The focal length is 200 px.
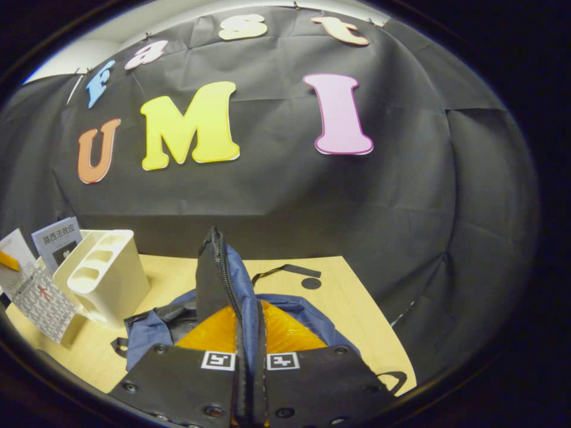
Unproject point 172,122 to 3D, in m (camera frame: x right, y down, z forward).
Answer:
(-0.342, -0.355, 0.491)

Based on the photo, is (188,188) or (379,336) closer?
(379,336)

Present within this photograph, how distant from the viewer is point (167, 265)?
551 millimetres

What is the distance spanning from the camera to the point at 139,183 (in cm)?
53.4

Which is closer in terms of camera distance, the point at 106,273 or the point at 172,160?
the point at 106,273

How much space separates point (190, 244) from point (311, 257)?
0.416 metres

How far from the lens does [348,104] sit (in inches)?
17.99

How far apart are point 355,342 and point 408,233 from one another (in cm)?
43.7

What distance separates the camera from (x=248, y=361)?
64 mm

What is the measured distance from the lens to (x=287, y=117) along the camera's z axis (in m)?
0.490

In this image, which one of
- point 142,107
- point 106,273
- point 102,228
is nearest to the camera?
point 106,273

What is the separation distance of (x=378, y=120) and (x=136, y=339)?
0.849 meters

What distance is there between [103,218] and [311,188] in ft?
2.707

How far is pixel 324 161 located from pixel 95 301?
0.650 meters

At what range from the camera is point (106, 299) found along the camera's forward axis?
0.213 metres

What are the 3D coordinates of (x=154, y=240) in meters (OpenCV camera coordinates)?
(-0.471, 0.101, 0.587)

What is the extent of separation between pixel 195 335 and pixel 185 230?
571 mm

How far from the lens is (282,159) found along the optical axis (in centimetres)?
51.9

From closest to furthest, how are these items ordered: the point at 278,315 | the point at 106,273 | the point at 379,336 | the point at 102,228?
the point at 278,315
the point at 106,273
the point at 379,336
the point at 102,228

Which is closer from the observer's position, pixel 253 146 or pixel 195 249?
pixel 253 146

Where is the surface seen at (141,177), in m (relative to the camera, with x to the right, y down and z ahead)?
(-0.484, -0.161, 0.530)

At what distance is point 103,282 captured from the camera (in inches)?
8.68

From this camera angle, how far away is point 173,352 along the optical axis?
0.168 feet
